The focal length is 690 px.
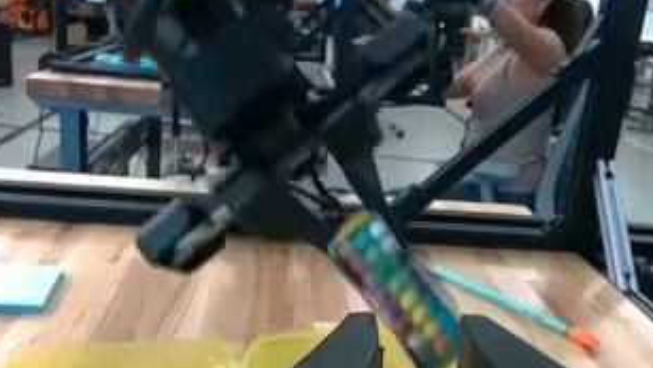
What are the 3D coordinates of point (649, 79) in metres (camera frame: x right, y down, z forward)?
(2.365, -0.761, 4.947)

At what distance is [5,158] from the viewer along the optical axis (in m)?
3.60

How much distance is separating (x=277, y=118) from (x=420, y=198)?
438 millimetres

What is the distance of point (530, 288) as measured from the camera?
657 mm

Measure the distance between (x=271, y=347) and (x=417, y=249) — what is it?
0.945 ft

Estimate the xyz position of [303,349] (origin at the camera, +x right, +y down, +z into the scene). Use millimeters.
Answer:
(-16, 118, 486)

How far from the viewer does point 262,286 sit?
61.4 cm

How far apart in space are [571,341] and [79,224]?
19.53 inches

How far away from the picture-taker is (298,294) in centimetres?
59.9

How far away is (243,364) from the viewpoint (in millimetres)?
467

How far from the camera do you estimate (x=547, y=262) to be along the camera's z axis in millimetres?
729

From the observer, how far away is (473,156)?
2.356 ft

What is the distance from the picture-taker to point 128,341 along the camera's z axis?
497 mm

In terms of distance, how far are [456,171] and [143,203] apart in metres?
0.34

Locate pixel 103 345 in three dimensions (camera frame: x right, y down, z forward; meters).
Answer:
(-0.156, 0.114, 0.485)

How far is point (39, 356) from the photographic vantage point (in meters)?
0.47
